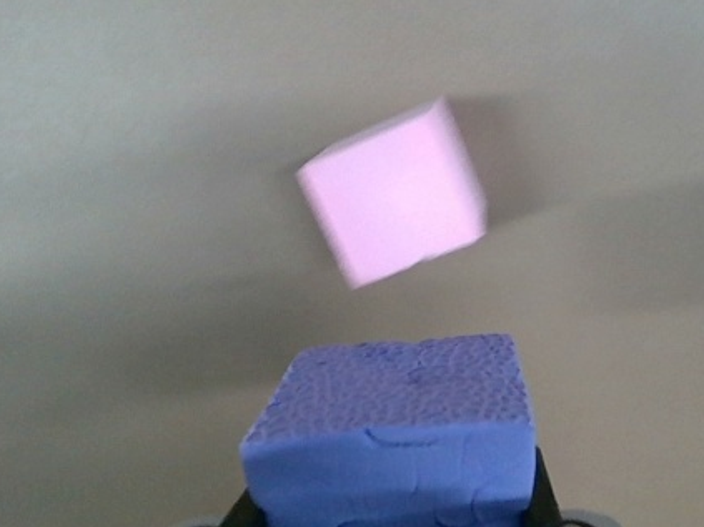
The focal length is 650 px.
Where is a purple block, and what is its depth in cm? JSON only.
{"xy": [390, 451], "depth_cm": 11.6}
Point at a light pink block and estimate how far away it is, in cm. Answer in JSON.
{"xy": [395, 193], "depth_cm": 27.5}
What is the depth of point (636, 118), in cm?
31.9
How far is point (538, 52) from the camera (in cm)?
31.2
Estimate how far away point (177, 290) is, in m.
0.361
